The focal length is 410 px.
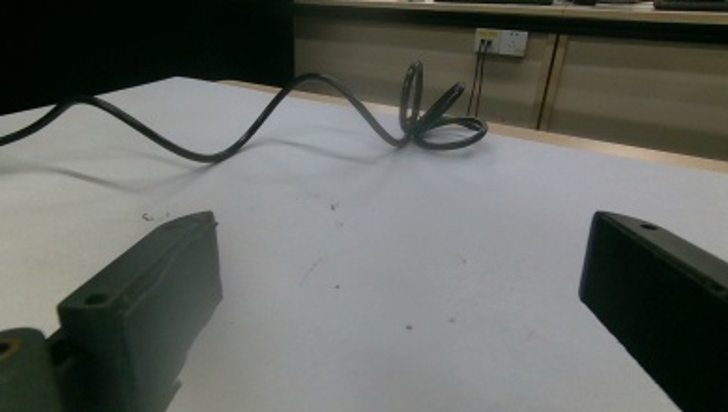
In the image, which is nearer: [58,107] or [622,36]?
[58,107]

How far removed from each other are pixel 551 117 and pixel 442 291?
1.351 m

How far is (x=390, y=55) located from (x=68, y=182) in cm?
138.8

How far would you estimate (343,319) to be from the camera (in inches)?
7.82

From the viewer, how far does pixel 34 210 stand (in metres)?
0.286

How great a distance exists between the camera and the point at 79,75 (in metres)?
0.892

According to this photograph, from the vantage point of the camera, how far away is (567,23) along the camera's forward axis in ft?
4.051

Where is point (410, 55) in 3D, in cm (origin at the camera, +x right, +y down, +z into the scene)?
(17.5, -56.2, 151.1)

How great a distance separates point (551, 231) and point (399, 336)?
5.47 inches

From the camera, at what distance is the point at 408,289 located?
0.217m

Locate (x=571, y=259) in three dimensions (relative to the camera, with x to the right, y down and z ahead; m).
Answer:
(0.123, 0.032, 0.241)

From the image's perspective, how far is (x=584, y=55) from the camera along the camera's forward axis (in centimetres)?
125.3

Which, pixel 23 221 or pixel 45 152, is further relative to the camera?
pixel 45 152

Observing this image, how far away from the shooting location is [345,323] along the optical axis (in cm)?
19.6

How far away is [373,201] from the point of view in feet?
0.987

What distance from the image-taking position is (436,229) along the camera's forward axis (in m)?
0.268

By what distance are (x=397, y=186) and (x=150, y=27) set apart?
98.5 cm

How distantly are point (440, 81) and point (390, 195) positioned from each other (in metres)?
1.302

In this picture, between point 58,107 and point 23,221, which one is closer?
point 23,221

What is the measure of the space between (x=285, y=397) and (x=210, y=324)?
0.056m

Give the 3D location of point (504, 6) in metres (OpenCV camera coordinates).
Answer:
(0.441, -0.626, 1.266)

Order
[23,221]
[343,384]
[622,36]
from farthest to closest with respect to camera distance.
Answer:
[622,36] > [23,221] > [343,384]

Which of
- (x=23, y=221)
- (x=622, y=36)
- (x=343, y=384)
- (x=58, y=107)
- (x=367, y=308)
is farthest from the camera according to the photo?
(x=622, y=36)
